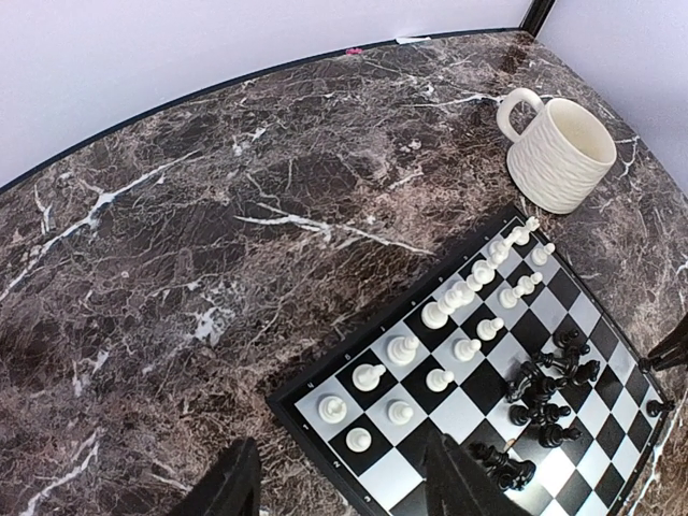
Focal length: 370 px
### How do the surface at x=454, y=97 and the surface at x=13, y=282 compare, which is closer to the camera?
surface at x=13, y=282

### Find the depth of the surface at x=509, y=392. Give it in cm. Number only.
23.8

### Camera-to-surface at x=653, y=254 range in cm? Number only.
34.9

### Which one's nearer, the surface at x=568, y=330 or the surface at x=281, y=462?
surface at x=281, y=462

